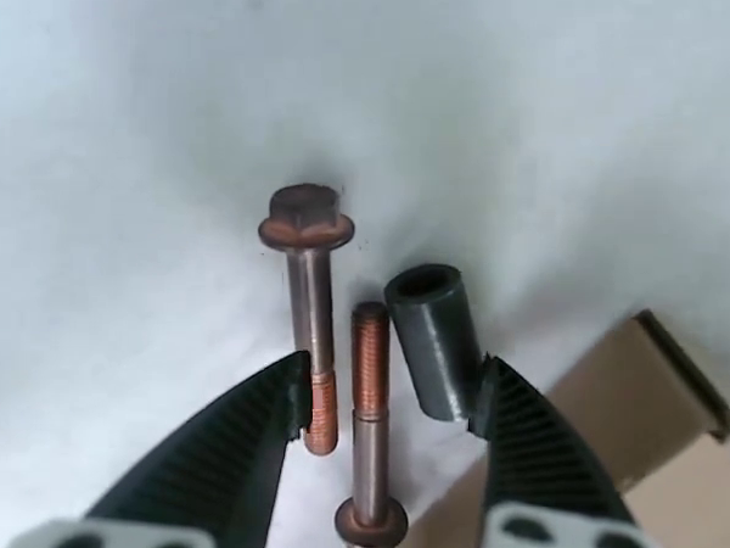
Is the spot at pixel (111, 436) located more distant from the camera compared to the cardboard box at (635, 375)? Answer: yes
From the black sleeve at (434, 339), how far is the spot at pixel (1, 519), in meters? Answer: about 0.18 m
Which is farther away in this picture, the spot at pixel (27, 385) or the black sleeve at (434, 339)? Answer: the spot at pixel (27, 385)
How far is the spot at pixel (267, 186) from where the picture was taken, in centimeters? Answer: about 13 cm
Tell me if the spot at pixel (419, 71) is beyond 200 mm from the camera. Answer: no
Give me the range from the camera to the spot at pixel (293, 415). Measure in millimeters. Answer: about 117 mm
